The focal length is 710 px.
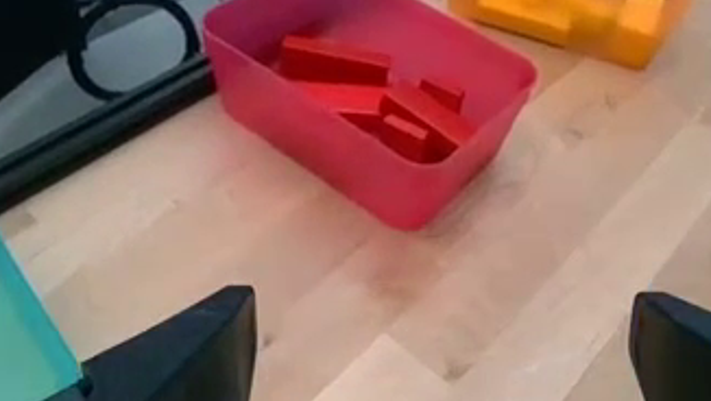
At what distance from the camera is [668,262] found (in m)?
0.429

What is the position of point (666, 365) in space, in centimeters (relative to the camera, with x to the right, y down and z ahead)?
(4.2, 2.2, 9.4)

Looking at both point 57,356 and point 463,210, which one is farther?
point 463,210

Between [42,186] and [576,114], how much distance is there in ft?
1.186

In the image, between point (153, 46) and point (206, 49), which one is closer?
point (206, 49)

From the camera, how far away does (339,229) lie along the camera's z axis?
0.424 metres

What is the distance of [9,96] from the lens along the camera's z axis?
1590 mm

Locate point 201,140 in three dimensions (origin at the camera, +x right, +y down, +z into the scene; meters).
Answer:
(-0.099, -0.039, 0.461)

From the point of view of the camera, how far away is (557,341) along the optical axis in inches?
15.20

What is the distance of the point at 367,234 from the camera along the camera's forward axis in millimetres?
423

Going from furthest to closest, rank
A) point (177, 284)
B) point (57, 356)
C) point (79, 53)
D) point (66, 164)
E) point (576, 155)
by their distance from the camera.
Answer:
point (79, 53), point (576, 155), point (66, 164), point (177, 284), point (57, 356)

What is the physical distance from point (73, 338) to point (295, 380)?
0.379 ft

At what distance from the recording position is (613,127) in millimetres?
505

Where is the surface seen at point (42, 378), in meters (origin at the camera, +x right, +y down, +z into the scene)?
(-0.151, 0.086, 0.345)

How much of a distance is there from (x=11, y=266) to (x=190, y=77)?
0.613ft

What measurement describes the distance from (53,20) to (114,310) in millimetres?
1427

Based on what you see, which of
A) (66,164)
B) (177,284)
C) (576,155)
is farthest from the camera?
(576,155)

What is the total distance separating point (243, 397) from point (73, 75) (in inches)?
63.60

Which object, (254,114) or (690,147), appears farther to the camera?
(690,147)

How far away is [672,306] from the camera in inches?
3.73

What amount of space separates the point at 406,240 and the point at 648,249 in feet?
0.501

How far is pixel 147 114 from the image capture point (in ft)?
1.504

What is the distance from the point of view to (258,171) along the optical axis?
44.9 centimetres
